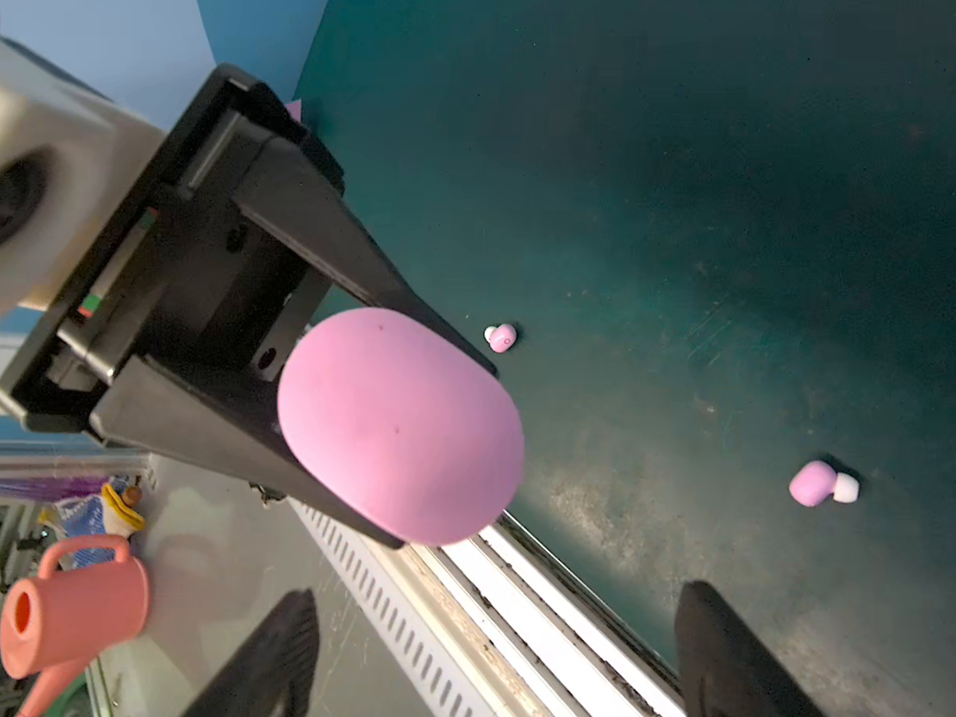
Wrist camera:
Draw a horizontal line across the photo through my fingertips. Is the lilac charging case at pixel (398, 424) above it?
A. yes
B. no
A.
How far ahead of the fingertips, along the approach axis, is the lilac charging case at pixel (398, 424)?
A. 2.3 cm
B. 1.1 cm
A.
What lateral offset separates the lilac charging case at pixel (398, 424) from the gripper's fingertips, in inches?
0.6 in left
